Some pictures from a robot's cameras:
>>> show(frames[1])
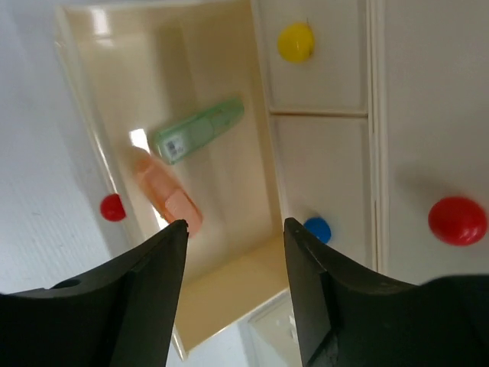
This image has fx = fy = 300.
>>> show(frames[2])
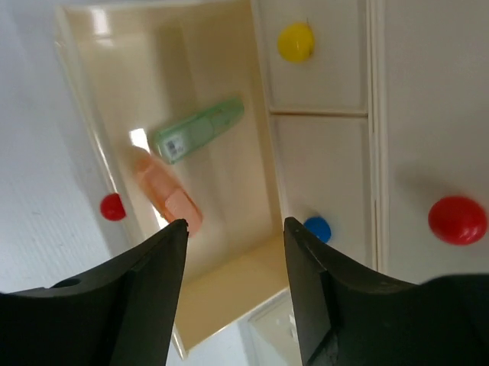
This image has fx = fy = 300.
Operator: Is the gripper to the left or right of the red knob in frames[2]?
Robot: left
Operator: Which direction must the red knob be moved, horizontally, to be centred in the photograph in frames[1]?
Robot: left
